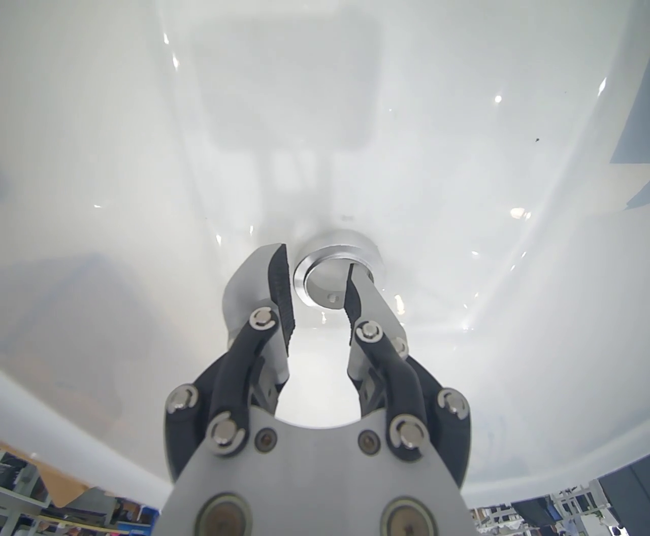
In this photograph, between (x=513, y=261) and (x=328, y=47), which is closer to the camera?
(x=328, y=47)

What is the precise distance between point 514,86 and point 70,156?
0.614 feet

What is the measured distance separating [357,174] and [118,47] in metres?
0.101

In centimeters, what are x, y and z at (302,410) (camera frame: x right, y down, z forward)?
(-1.4, 14.3, 24.5)

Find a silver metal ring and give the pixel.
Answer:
(332, 255)

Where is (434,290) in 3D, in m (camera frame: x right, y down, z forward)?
(0.072, 0.012, 0.146)

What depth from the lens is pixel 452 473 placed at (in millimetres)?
57

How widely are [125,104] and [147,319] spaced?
0.125 metres

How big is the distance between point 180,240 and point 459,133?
140 millimetres

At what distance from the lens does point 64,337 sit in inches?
4.14

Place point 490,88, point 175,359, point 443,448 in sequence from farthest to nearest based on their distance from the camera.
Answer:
point 175,359, point 490,88, point 443,448

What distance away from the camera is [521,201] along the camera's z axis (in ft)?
0.368

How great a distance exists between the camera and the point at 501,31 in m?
0.075

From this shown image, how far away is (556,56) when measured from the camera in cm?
7.7

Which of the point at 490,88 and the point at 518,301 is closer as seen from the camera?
the point at 490,88

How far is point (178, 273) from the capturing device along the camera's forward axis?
0.460 feet

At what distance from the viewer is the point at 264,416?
6.4cm

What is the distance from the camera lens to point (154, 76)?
0.278ft
